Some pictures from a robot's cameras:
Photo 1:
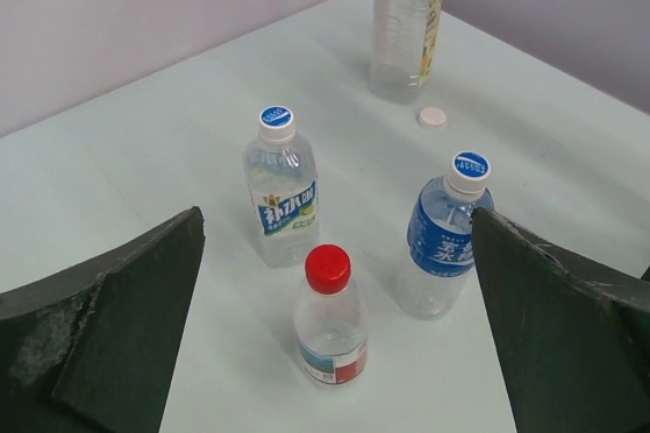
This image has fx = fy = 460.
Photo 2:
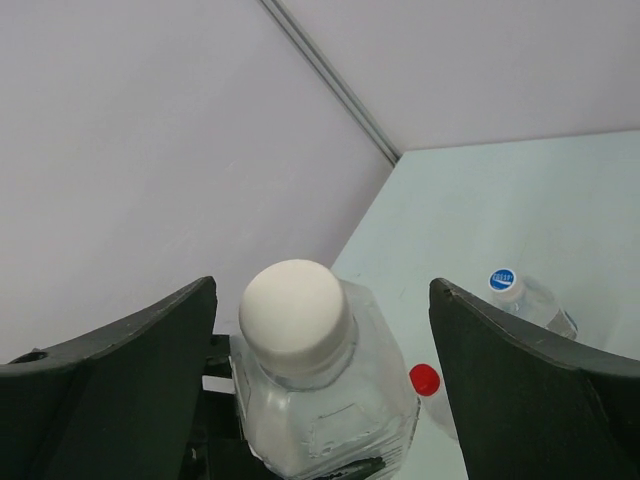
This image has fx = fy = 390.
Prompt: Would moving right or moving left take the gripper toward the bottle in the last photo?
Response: Right

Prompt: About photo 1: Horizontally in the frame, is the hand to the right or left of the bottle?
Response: Left

